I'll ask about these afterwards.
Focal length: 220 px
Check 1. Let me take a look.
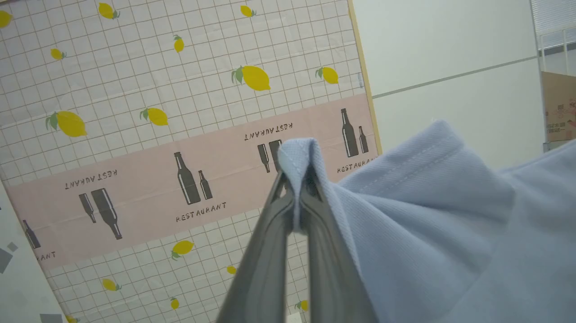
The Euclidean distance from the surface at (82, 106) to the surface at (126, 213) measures 35.2 centimeters.
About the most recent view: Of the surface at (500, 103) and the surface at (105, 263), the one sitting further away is the surface at (500, 103).
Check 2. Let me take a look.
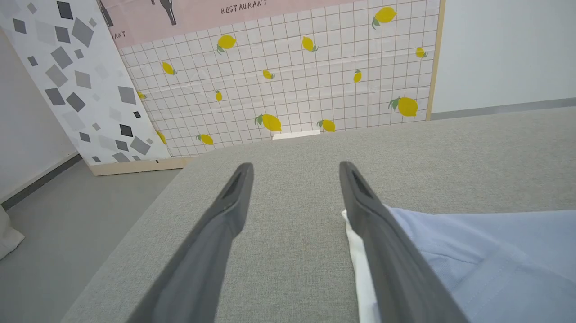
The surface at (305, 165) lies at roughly 36.7 centimeters from the camera.
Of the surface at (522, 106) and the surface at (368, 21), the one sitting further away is the surface at (522, 106).
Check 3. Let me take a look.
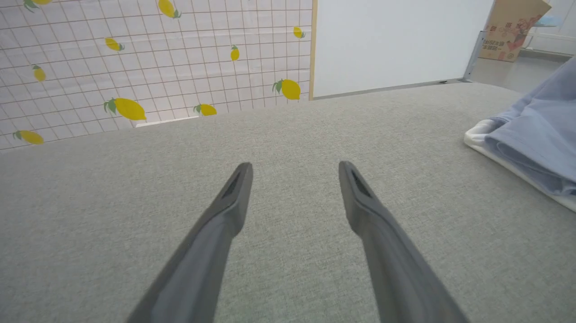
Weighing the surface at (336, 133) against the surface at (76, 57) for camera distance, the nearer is the surface at (336, 133).
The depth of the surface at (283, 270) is 14.6 centimeters.
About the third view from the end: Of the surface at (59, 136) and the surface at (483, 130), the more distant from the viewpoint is the surface at (483, 130).
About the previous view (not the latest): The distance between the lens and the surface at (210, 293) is 6.3 centimeters.
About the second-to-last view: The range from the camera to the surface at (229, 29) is 80.6 centimeters.
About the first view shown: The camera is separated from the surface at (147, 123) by 67.1 centimeters.
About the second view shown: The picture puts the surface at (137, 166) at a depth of 118.1 centimeters.
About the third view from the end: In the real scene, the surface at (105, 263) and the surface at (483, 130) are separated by 165.5 centimeters, point to point.
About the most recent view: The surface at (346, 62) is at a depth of 107.0 centimeters.
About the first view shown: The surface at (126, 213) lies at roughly 68.5 centimeters from the camera.
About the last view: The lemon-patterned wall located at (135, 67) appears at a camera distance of 68.3 centimeters.
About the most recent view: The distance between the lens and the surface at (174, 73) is 73.2 centimeters.
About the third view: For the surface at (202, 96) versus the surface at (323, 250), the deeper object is the surface at (202, 96).
